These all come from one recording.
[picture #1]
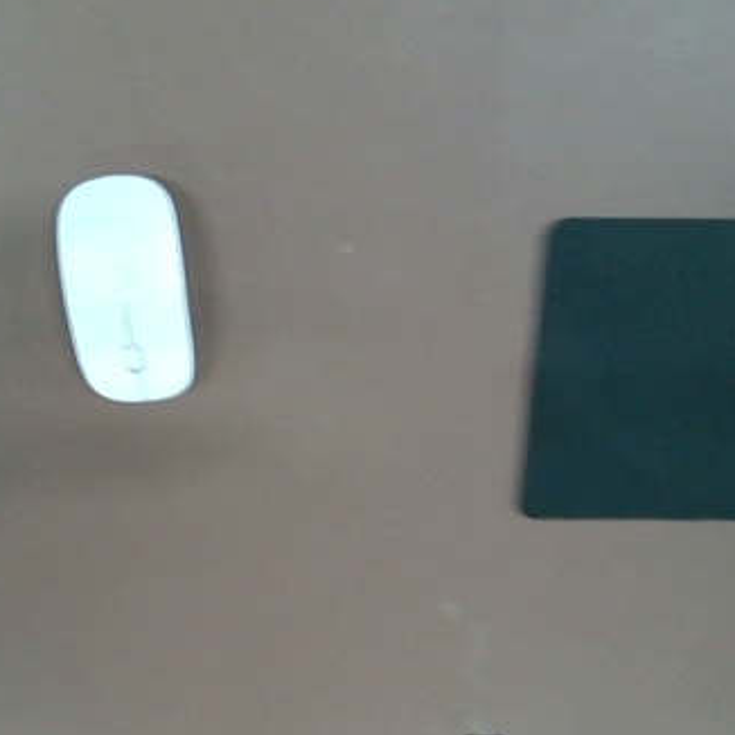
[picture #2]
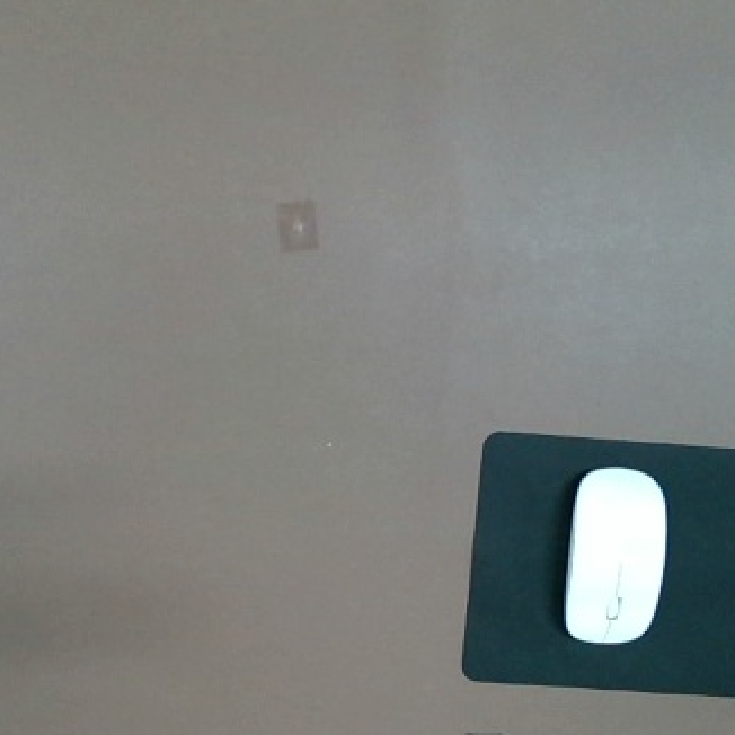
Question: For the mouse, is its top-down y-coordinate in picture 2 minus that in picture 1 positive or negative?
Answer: positive

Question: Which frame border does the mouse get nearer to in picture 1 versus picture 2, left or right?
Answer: left

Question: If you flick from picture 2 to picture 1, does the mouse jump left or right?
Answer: left

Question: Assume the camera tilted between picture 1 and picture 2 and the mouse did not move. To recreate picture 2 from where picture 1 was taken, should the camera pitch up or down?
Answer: up

